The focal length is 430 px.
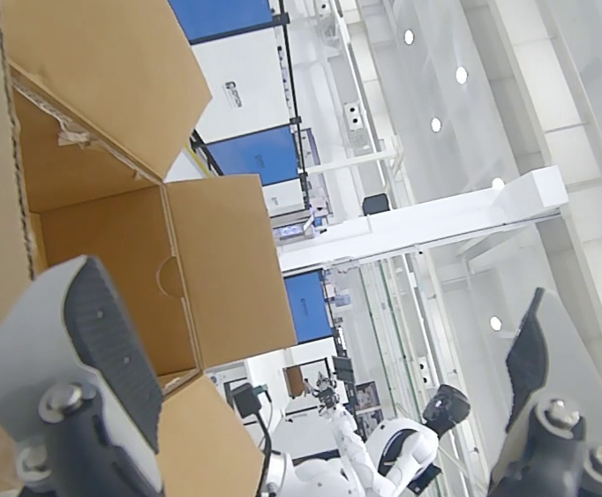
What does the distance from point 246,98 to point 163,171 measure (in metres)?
3.415

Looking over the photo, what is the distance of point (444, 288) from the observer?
689.5 centimetres

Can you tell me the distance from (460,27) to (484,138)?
1485 mm

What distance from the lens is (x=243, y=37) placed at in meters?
3.008

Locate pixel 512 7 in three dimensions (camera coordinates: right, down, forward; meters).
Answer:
(2.431, -2.792, 4.789)

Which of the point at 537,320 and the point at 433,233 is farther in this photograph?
the point at 433,233

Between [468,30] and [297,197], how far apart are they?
309.1 cm

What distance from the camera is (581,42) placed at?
14.724ft

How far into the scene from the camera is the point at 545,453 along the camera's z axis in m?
0.071

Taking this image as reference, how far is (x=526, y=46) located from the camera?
15.468 ft

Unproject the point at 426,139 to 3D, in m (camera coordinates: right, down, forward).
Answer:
(2.045, -1.777, 6.848)

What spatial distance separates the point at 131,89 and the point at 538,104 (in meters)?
5.315

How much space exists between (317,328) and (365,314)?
0.977m

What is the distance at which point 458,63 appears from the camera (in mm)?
5788

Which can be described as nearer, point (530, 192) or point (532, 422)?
point (532, 422)

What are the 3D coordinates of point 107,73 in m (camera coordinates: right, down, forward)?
(-0.142, -0.128, 0.315)

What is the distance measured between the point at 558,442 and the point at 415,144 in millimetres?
7353

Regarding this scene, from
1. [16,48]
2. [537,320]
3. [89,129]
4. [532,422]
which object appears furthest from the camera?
[89,129]

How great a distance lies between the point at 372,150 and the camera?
705.3cm

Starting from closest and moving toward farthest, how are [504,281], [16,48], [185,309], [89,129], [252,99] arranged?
[16,48] < [89,129] < [185,309] < [252,99] < [504,281]

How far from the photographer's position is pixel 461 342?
21.818ft

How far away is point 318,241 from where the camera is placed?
6.227 m

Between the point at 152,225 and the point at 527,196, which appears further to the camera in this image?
the point at 527,196
